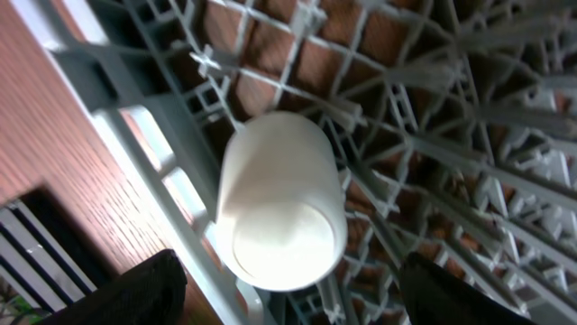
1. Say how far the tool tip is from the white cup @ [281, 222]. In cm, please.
Around 2.8cm
